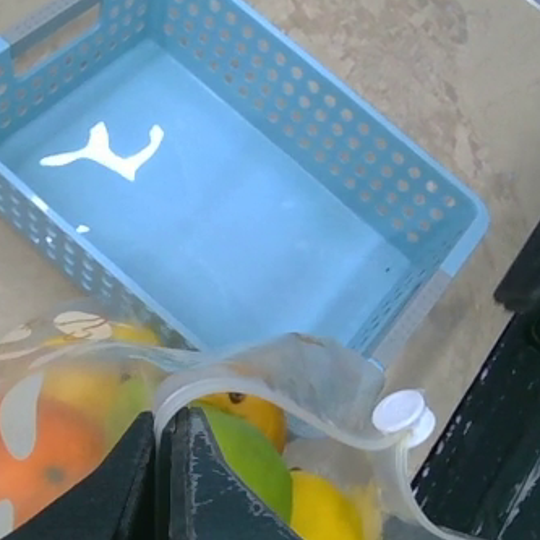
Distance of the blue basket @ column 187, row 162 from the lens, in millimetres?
507 mm
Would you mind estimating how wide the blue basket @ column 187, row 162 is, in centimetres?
29.6 cm
